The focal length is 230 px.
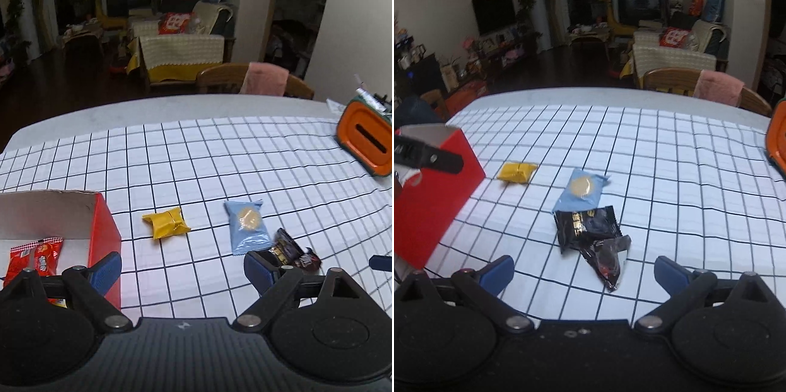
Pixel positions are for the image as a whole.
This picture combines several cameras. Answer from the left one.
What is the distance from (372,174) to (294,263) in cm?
38.6

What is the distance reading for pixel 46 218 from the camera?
0.797ft

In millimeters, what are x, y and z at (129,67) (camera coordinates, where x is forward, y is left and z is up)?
(1676, 557, 1128)

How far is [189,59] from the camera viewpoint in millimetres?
1645

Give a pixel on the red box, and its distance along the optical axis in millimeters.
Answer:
(101, 241), 207 millimeters

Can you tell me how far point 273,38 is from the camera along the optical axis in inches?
102.72

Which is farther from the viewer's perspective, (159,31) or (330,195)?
(159,31)

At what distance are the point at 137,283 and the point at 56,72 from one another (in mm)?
3196

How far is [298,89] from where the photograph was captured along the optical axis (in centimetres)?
69.8

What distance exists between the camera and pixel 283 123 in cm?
51.3

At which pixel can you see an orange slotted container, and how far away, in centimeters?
(372,144), 40.7 centimeters

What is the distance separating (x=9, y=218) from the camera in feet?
0.766

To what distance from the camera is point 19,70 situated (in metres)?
2.453

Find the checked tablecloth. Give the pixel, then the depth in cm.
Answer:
[215, 150], 42.6 cm

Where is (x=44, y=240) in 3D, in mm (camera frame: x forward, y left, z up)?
(270, 219, -64)

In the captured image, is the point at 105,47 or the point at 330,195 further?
the point at 105,47

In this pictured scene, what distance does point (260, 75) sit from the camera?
687 millimetres

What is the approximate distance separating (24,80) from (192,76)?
251.5 centimetres

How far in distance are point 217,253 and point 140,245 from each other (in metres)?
0.107
